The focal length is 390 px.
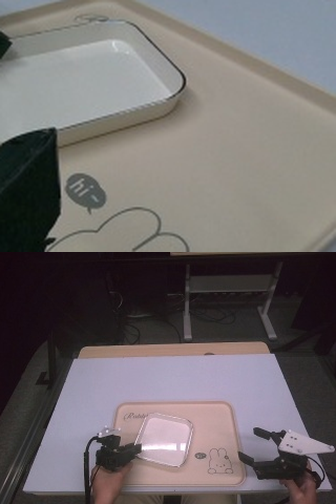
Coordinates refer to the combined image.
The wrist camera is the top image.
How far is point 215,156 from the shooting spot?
24.7 cm

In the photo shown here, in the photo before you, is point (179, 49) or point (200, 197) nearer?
point (200, 197)

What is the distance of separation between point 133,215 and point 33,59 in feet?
0.668

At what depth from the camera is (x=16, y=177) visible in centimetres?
7.4

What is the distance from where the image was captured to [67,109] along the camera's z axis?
29.0 centimetres

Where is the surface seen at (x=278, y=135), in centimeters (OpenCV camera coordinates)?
(7.4, 0.6, 26.2)

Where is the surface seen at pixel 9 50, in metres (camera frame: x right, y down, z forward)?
(-0.142, -0.068, 0.350)

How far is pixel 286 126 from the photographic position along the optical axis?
0.269 m

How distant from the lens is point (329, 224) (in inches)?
8.03

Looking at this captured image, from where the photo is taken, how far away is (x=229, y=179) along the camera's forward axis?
0.759 feet

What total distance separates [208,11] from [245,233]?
11.61 inches

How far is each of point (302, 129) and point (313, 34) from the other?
159 millimetres

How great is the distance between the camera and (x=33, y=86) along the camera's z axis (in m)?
0.318

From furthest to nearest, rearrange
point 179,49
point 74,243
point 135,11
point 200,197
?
point 135,11
point 179,49
point 200,197
point 74,243

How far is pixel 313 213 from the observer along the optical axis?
21.0cm

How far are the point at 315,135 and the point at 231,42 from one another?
0.151 m

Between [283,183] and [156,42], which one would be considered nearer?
[283,183]
